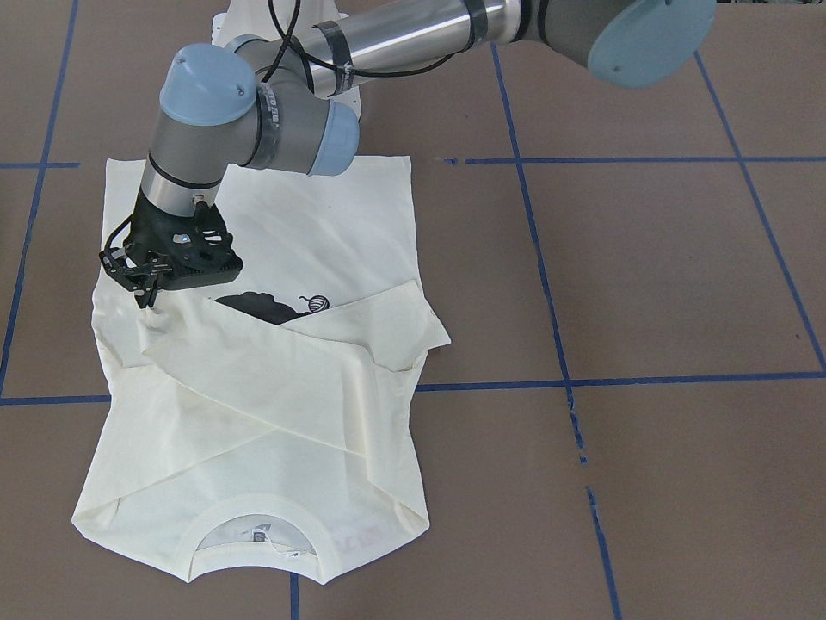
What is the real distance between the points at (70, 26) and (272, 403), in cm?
82.7
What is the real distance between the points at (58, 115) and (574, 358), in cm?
92.9
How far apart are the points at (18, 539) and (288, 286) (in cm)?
48.5
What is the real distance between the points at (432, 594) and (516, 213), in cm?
59.6
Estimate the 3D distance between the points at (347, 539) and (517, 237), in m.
0.540
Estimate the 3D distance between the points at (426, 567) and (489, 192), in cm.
59.6
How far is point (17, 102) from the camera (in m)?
1.025
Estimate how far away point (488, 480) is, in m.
0.797
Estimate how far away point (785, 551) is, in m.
0.777
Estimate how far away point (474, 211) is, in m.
0.970
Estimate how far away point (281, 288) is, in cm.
89.5
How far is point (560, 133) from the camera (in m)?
1.055
